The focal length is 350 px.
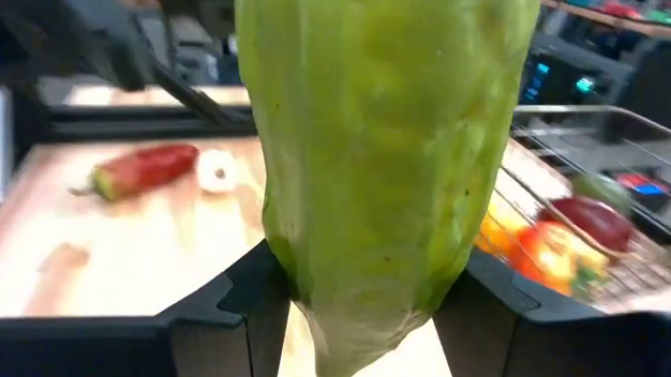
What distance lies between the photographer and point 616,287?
364mm

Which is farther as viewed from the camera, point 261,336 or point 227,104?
point 227,104

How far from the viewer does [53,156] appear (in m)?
0.419

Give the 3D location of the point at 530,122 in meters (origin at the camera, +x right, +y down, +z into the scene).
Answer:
(0.360, -0.122, 0.645)

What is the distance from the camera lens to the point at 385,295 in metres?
0.075

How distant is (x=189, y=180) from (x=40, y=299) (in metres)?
0.184

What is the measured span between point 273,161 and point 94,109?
1.764ft

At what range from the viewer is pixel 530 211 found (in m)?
0.451

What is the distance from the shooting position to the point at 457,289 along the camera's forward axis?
0.265 feet

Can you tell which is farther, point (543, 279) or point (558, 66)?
point (558, 66)

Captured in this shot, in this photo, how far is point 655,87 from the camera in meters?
2.610

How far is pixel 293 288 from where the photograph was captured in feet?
0.290

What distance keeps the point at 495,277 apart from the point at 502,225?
0.302m

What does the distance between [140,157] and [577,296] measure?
0.448m

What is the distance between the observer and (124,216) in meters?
0.355

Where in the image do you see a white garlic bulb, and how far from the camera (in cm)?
[217,170], 38.1 cm

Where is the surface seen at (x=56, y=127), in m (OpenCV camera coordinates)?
(-0.356, -0.077, 0.438)

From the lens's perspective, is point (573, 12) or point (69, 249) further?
point (573, 12)
